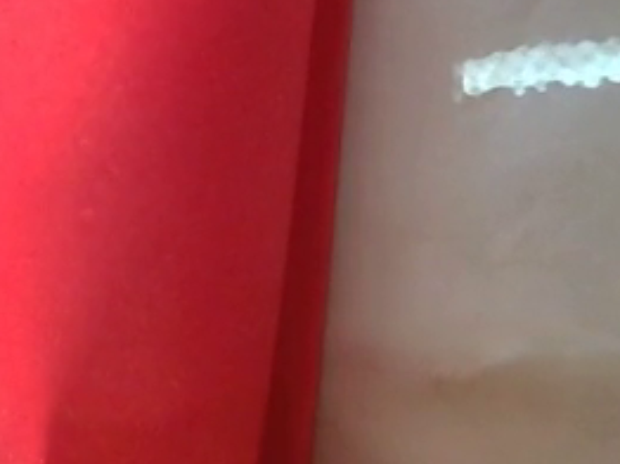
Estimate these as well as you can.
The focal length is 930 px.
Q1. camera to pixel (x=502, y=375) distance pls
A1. That's 7.7 cm.

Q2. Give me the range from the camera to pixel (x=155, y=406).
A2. Approximately 9.0 cm.

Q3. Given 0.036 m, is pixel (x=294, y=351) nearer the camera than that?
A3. no

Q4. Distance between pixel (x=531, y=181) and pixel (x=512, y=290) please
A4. About 0.9 cm, straight-line.

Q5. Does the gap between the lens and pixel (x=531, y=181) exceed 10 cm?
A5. no

